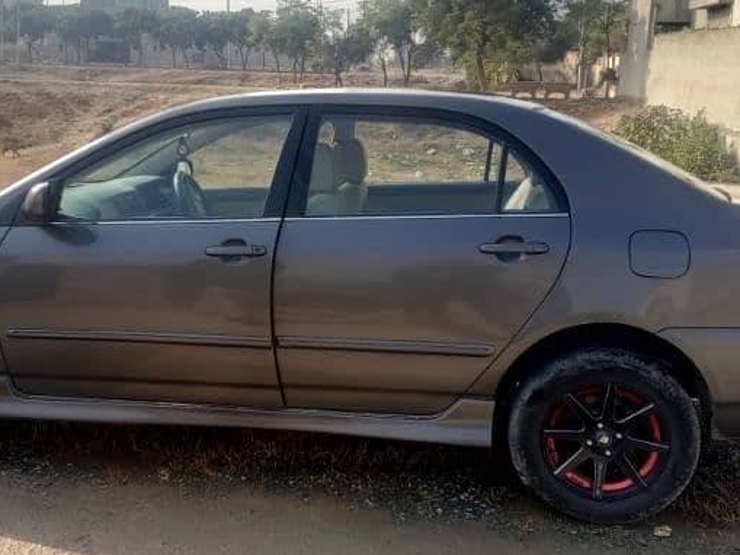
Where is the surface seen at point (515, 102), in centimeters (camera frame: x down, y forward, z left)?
(-72, 385, -59)

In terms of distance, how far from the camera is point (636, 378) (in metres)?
3.53

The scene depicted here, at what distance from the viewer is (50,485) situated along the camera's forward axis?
385 cm

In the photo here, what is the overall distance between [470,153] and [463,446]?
1.26m

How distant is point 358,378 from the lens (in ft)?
12.0

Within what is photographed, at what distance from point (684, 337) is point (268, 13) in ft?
200

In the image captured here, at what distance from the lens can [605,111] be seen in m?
30.8

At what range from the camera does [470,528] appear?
3645 millimetres

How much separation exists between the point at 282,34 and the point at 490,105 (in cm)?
5761

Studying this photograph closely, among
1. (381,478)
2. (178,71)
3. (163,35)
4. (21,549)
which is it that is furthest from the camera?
(163,35)

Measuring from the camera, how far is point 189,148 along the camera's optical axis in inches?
154

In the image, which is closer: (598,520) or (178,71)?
(598,520)

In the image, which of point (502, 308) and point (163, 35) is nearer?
point (502, 308)

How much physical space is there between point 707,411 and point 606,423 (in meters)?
0.40

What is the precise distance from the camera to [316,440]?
432cm

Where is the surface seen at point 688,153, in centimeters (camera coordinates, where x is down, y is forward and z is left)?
(-180, 1374, -457)

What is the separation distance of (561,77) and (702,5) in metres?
19.3

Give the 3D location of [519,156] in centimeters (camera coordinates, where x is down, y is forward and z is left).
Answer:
(-47, 366, -58)

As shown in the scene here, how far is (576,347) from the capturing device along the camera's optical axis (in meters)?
3.61

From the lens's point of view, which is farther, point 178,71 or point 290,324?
point 178,71

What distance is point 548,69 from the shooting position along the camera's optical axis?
190ft

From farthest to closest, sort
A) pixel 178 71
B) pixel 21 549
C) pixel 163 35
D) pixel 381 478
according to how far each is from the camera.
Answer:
1. pixel 163 35
2. pixel 178 71
3. pixel 381 478
4. pixel 21 549

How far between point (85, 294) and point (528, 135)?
6.14ft
